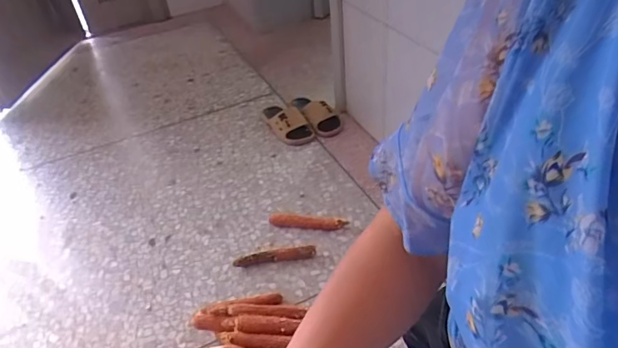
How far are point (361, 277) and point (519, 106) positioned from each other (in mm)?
182

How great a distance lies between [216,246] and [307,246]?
0.260 metres

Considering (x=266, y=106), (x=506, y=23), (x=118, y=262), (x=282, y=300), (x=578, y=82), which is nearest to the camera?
(x=578, y=82)

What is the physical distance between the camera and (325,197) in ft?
4.509

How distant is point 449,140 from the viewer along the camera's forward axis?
0.264 m

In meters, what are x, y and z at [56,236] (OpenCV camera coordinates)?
(-0.738, 0.184, 1.358)

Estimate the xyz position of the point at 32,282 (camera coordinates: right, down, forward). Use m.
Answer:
(-0.724, 0.285, 1.220)

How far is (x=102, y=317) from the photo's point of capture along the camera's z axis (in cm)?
110.4

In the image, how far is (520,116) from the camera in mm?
212

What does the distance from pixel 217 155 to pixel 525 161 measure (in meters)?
1.454

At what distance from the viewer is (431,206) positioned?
0.999 ft

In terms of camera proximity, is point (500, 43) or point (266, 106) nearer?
point (500, 43)

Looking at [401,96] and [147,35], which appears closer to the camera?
[401,96]

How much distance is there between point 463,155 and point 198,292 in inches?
39.43

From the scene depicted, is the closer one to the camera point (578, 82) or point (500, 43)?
point (578, 82)

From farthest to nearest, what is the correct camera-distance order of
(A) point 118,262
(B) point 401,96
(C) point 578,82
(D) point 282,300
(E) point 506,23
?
1. (B) point 401,96
2. (A) point 118,262
3. (D) point 282,300
4. (E) point 506,23
5. (C) point 578,82

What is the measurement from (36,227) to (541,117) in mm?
1533

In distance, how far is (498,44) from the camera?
22.5 centimetres

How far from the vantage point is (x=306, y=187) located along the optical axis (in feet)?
4.619

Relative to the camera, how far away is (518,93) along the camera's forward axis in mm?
214

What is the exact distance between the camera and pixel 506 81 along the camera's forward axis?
0.215 metres

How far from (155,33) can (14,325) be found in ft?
6.623

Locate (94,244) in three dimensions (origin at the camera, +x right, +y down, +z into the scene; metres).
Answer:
(-0.604, 0.198, 1.310)
